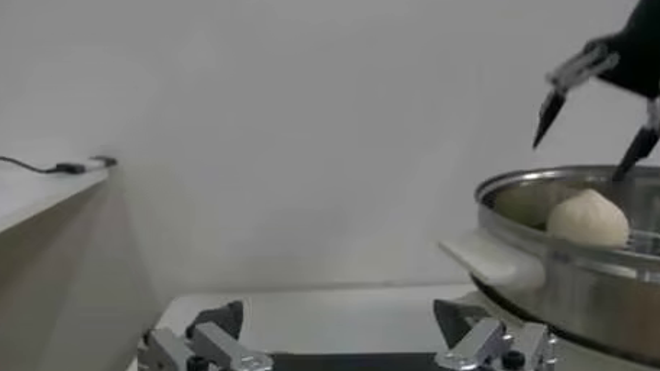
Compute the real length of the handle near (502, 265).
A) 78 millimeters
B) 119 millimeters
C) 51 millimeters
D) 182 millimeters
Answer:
A
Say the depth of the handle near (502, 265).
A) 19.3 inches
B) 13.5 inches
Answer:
B
